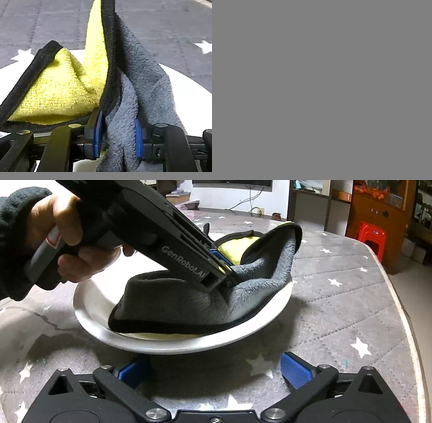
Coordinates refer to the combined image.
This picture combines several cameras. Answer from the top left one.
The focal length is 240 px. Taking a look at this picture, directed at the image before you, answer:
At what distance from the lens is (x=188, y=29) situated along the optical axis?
260mm

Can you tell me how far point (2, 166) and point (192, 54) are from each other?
0.704ft

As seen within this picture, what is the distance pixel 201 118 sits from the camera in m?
0.152

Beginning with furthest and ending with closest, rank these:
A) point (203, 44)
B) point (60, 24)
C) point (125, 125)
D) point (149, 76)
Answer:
point (60, 24)
point (203, 44)
point (149, 76)
point (125, 125)

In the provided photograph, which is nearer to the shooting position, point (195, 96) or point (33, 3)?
point (195, 96)

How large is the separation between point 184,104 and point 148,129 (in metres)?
0.058

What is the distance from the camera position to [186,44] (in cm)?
24.4

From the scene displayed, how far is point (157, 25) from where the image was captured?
0.263 m

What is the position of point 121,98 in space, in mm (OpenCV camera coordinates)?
(9, 8, 141)

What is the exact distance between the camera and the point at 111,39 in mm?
147

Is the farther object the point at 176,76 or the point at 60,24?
the point at 60,24

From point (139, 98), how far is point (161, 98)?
0.045 feet

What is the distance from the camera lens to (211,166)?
0.246 ft

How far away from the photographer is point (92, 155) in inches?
3.93

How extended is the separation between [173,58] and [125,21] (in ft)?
0.251

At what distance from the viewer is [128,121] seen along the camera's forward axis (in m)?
0.131

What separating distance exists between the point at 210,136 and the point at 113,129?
5.6cm

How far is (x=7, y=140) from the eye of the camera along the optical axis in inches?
3.58

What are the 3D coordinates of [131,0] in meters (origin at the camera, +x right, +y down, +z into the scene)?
(0.034, -0.114, 0.298)

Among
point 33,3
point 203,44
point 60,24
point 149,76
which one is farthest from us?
point 33,3

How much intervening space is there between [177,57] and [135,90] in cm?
10.7

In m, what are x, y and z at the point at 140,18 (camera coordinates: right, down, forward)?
(0.041, -0.081, 0.273)
